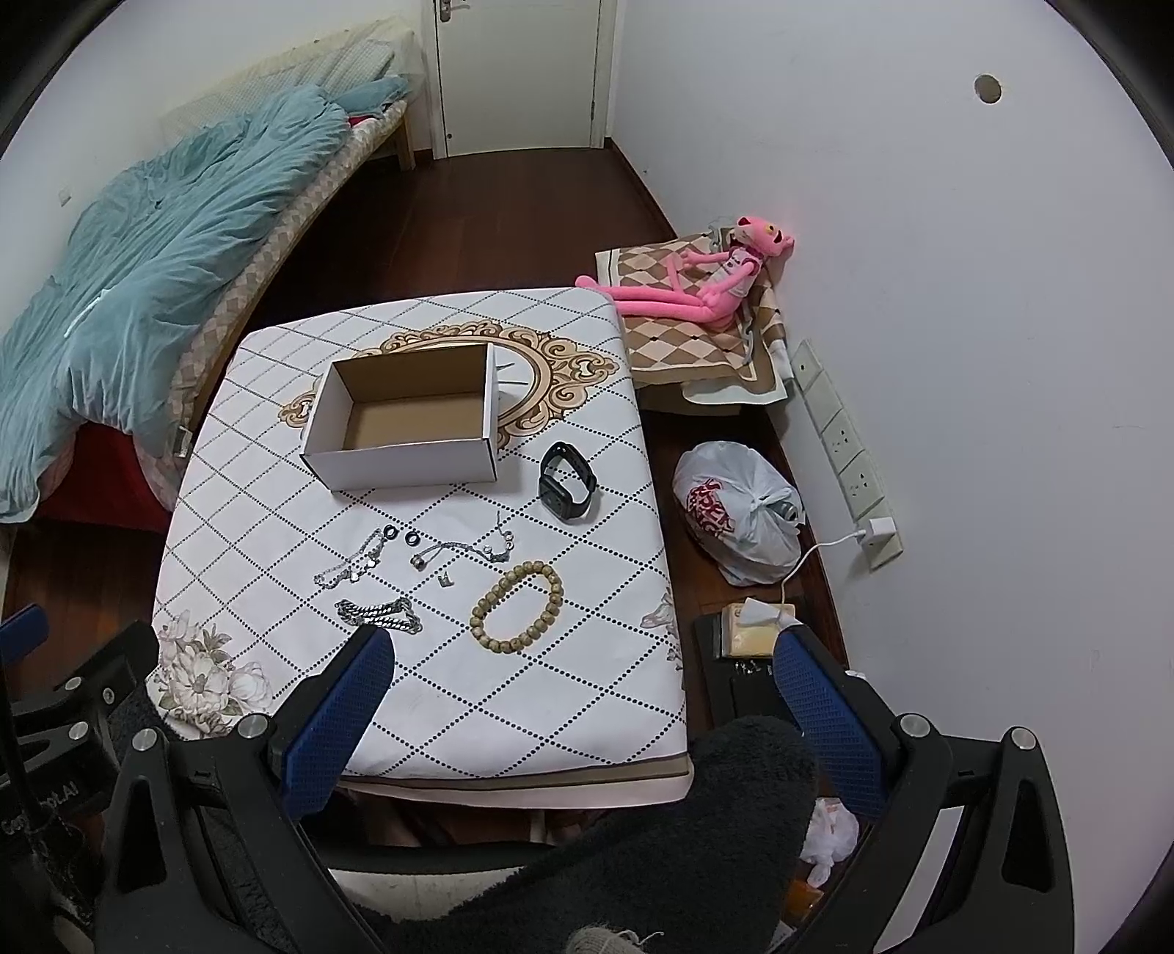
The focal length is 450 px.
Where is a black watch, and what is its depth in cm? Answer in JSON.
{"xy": [556, 498], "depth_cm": 39.2}
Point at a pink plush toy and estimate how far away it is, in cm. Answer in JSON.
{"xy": [756, 240], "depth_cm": 73.9}
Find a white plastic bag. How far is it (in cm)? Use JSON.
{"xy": [743, 514], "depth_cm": 72.9}
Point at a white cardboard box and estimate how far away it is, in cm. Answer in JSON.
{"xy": [401, 419], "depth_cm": 45.8}
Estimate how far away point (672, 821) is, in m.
0.287
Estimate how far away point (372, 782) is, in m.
0.309
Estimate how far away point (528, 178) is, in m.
1.704
